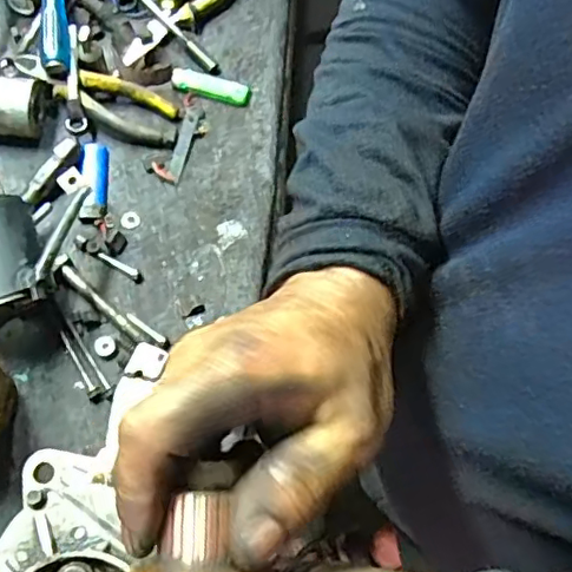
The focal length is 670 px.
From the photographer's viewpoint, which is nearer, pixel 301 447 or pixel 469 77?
pixel 301 447

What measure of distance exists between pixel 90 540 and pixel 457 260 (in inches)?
8.97

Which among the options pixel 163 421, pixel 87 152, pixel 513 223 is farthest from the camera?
pixel 87 152

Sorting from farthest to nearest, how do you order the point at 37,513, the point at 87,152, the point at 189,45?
the point at 189,45, the point at 87,152, the point at 37,513

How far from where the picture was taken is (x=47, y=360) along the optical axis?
1.829ft

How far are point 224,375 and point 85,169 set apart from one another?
0.43m

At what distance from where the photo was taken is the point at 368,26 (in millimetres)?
354

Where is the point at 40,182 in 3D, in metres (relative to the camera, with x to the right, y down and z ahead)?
(-0.221, -0.093, 0.588)

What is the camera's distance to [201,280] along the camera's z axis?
1.972ft

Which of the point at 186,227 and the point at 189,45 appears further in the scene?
the point at 189,45

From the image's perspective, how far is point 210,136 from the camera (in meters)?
0.65

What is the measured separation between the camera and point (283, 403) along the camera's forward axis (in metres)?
0.24

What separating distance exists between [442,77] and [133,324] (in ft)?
1.12

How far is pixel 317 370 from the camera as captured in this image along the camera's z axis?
24.4 centimetres

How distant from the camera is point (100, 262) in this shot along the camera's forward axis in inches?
23.28

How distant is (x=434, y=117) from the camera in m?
0.34

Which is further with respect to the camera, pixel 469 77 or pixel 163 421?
pixel 469 77

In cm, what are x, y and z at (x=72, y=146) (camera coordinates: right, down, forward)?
(-19.8, -12.9, 60.7)

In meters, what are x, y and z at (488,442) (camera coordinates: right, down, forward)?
(0.087, 0.067, 0.293)

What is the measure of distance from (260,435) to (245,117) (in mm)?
474

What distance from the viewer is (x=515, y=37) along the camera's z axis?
0.862 feet

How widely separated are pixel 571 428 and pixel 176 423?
0.494ft

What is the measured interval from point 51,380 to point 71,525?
9.23 inches
